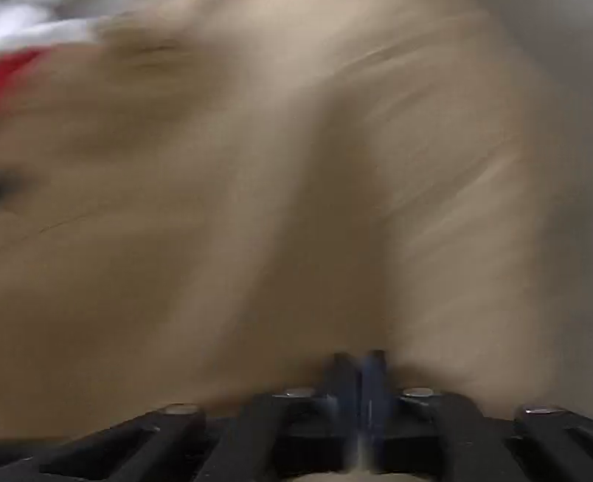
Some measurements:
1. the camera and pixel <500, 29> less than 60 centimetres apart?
yes
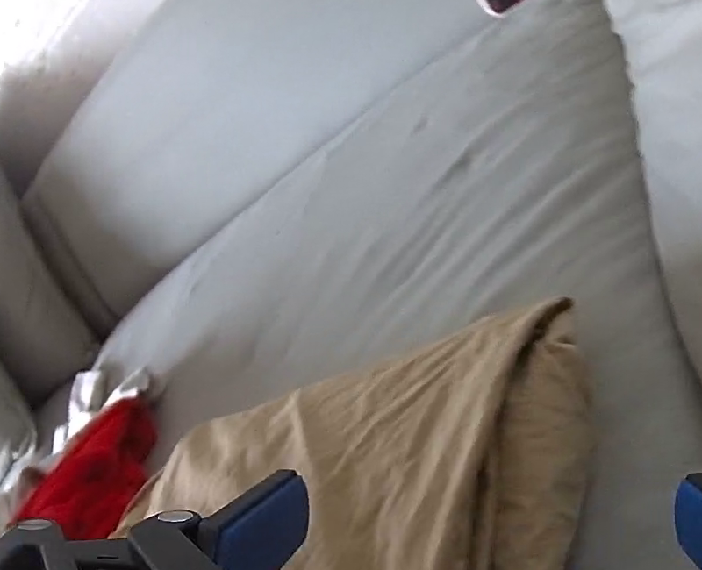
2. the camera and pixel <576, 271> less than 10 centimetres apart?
no
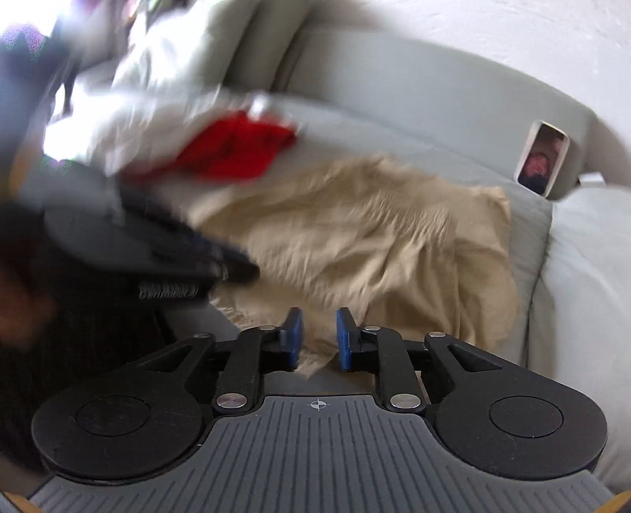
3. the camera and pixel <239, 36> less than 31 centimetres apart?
no
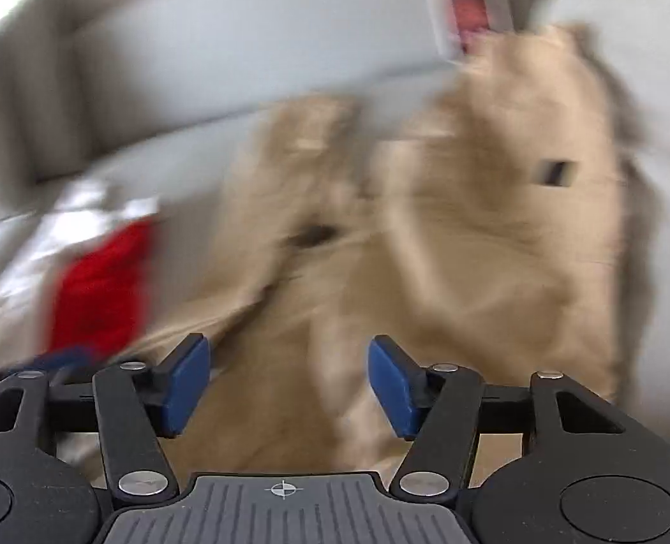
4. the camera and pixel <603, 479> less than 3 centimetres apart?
no
